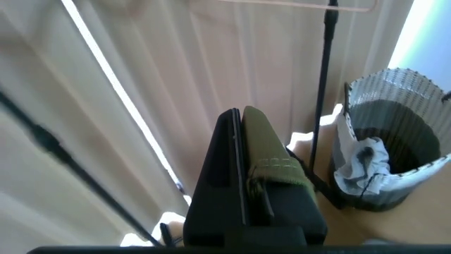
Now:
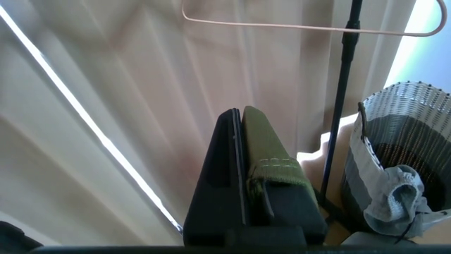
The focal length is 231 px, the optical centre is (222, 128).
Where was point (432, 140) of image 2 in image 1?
[414, 124]
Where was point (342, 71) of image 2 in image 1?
[324, 49]
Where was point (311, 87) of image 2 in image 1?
[306, 69]
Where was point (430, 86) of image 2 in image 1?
[416, 73]
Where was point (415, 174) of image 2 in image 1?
[378, 141]
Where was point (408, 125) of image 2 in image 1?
[396, 111]
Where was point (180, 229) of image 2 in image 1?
[179, 185]
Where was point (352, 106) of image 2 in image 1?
hidden
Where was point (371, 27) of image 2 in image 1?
[369, 16]
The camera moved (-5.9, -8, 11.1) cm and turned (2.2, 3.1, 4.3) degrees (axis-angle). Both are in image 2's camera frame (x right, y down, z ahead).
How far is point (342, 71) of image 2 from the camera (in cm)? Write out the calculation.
Same point in image 1: (324, 49)
Lens distortion: small
Without the rotation = (324, 49) rotated by (-2.2, -3.1, -4.3) degrees = (303, 54)
Parallax in x = 303 - 342 = -39 px
Pixels from centre = 303 - 222 = 81 px
Depth = (focal length × move right - pixels from centre × move ahead) / parallax = (231 × (-5.9) - 81 × 11.1) / (-39) = (-1362.9 - 899.1) / (-39) = -2262 / (-39) = 58.0 cm
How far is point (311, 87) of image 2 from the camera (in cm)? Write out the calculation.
Same point in image 1: (306, 69)
Lens distortion: small
Without the rotation = (306, 69) rotated by (-2.2, -3.1, -4.3) degrees = (287, 74)
Parallax in x = 287 - 311 = -24 px
Pixels from centre = 287 - 222 = 65 px
Depth = (focal length × move right - pixels from centre × move ahead) / parallax = (231 × (-5.9) - 65 × 11.1) / (-24) = (-1362.9 - 721.5) / (-24) = -2084.4 / (-24) = 86.9 cm
